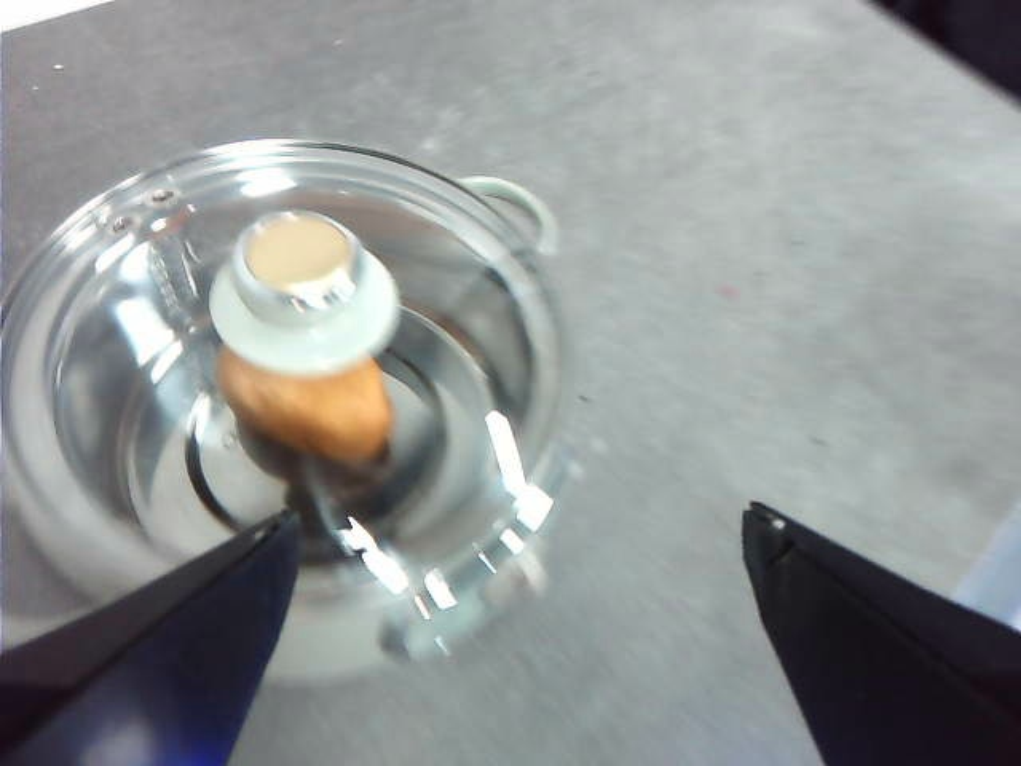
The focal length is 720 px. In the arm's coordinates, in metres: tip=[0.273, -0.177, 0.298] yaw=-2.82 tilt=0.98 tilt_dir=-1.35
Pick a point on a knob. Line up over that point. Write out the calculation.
Knob: at (302, 289)
Going straight down, the gripper lands at: (443, 763)
Offset right in the image: about -0.069 m
Offset up in the image: about 0.125 m
Image right, in the arm's axes = (cos(yaw), sin(yaw)) = (cos(-2.82), sin(-2.82)) = (-0.949, -0.316)
Image up, in the arm's axes = (-sin(yaw), cos(yaw)) = (0.316, -0.949)
Move = offset right * image right + offset up * image up = -0.069 * (-0.949, -0.316) + 0.125 * (0.316, -0.949) = (0.105, -0.097) m
New position = tip + move = (0.273, -0.177) + (0.105, -0.097) = (0.378, -0.274) m
Distance to move = sqrt(0.105^2 + (-0.097)^2) = 0.143 m
Already lined up (within 0.02 m)? 0.143 >= 0.02, so no
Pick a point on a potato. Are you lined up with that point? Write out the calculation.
Potato: at (305, 407)
Going straight down, the gripper lands at: (443, 763)
Offset right in the image: about -0.079 m
Offset up in the image: about 0.134 m
Image right, in the arm's axes = (cos(yaw), sin(yaw)) = (cos(-2.82), sin(-2.82)) = (-0.949, -0.316)
Image up, in the arm's axes = (-sin(yaw), cos(yaw)) = (0.316, -0.949)
Move = offset right * image right + offset up * image up = -0.079 * (-0.949, -0.316) + 0.134 * (0.316, -0.949) = (0.117, -0.102) m
New position = tip + move = (0.273, -0.177) + (0.117, -0.102) = (0.390, -0.279) m
Distance to move = sqrt(0.117^2 + (-0.102)^2) = 0.155 m
Lined up (within 0.02 m)? 0.155 >= 0.02, so no
